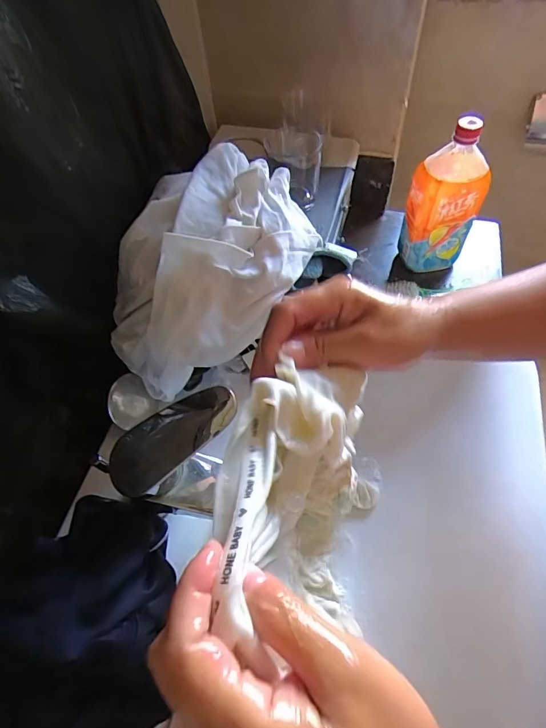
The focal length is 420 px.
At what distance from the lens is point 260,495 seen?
0.197 metres

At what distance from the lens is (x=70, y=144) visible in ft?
1.032

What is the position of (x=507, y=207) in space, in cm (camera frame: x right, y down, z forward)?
(68.0, -45.5, 121.1)

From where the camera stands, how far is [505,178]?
44.51 inches

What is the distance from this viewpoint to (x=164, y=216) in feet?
1.248

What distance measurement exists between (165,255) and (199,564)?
0.854 ft

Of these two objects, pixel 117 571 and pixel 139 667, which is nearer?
pixel 139 667

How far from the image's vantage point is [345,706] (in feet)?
0.453

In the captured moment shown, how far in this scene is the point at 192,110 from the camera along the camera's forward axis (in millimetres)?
585

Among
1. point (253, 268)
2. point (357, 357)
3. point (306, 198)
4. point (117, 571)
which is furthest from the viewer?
point (306, 198)

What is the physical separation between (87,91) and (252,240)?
0.184m

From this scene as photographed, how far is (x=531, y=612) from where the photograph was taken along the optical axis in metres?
0.442

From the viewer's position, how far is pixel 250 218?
38.8cm

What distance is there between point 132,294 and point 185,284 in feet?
0.189

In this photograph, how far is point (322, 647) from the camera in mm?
151

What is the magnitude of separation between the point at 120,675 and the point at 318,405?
219mm

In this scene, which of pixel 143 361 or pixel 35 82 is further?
pixel 143 361

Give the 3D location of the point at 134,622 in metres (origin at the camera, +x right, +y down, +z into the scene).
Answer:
(-0.094, 0.175, 0.284)

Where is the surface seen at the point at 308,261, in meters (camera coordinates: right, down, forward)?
(0.037, -0.107, 0.436)

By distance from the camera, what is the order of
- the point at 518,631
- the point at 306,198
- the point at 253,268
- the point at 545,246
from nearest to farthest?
1. the point at 253,268
2. the point at 518,631
3. the point at 306,198
4. the point at 545,246

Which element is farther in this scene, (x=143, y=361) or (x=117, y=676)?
(x=143, y=361)

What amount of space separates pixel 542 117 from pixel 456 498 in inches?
37.94

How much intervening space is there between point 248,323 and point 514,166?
3.556 ft
